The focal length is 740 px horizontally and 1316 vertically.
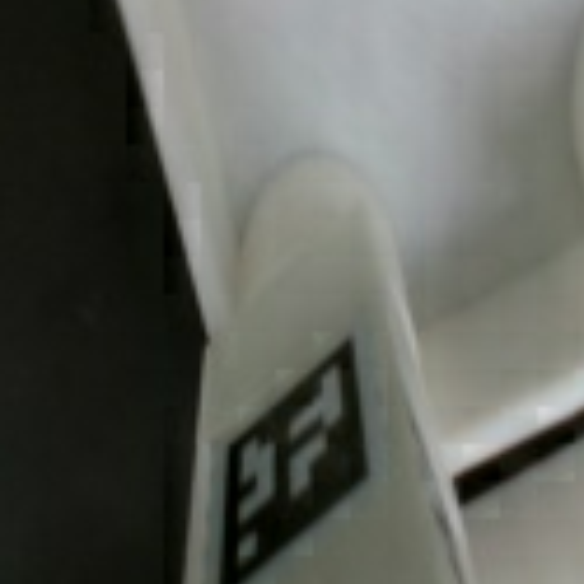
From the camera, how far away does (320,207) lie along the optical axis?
0.434 ft

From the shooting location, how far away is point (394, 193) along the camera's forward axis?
0.146 metres

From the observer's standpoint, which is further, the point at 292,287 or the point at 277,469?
the point at 292,287

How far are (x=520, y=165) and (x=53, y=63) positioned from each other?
9.1cm

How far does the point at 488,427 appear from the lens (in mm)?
128

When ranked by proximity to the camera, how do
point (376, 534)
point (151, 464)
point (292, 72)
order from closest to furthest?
point (376, 534) → point (292, 72) → point (151, 464)

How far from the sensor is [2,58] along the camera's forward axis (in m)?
0.139

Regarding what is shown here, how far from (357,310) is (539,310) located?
0.172ft

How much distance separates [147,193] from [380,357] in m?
0.066

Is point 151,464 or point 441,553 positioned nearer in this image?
point 441,553

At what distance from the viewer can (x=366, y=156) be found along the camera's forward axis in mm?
144

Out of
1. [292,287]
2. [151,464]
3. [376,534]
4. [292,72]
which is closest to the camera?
[376,534]

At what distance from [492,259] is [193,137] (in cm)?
6.3

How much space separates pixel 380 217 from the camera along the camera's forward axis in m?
0.145

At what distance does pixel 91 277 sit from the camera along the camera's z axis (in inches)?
5.90

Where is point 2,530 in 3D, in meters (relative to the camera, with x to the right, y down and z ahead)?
(-0.064, 0.030, 0.163)

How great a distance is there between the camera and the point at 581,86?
13.9 centimetres

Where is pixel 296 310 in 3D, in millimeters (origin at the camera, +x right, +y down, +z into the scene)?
(1, 2, 114)

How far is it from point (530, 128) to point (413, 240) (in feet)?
0.082

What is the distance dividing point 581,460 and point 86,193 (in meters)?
0.108

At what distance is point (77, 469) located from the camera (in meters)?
0.160

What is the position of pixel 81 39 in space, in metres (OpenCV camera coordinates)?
(-0.039, -0.027, 0.139)

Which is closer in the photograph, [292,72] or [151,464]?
[292,72]
